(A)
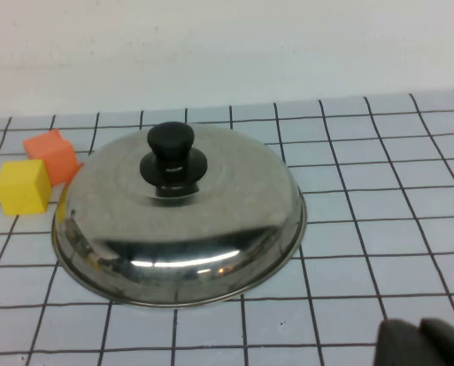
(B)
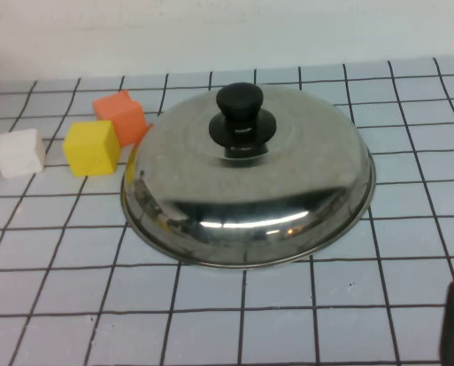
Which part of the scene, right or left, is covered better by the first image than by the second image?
right
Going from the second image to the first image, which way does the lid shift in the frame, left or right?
left
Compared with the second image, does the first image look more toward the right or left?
right
